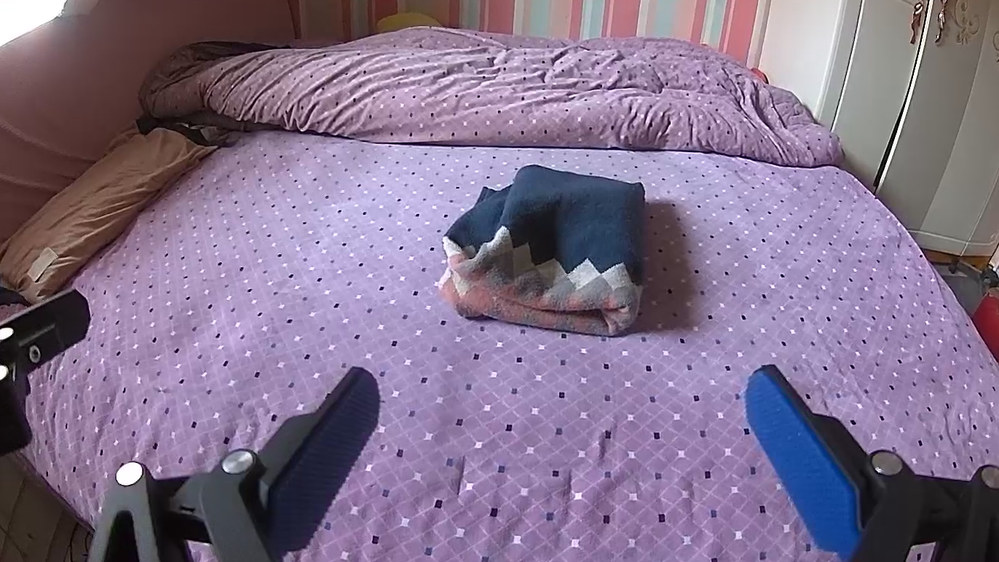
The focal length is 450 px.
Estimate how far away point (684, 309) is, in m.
0.62
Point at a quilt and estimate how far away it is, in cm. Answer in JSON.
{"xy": [486, 86], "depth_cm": 104.4}
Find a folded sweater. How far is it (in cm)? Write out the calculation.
Pixel: (552, 261)
Edge pixels: (446, 234), (643, 261)
Span in the image = √((643 − 446)² + (261 − 234)²) = 199 px
True span ≈ 27.1 cm
Distance = focal length × true span / span in the image = 450 × 27.1 / 199 = 61.3 cm
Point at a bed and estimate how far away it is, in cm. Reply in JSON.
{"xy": [559, 487], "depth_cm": 38.5}
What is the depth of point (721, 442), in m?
0.43
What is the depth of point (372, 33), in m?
1.77
